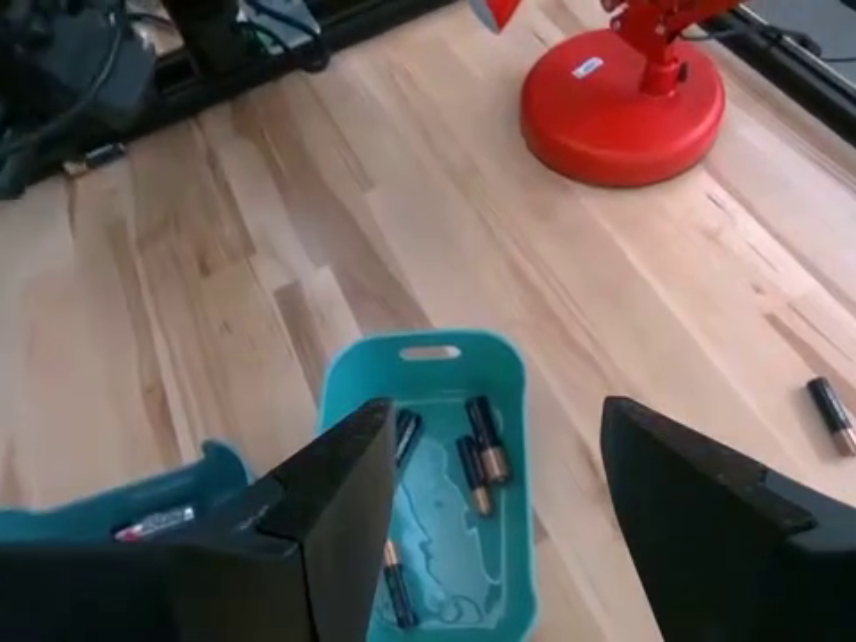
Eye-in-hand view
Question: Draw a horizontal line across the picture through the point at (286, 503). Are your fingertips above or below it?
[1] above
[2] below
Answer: 1

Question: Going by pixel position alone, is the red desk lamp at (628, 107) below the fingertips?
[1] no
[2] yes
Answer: 1

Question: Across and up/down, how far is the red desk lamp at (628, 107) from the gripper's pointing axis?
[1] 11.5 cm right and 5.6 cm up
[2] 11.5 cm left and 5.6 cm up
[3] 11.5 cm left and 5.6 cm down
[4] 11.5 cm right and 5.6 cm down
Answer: 1

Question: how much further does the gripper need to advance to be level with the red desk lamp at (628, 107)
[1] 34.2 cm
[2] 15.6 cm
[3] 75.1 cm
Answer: 1

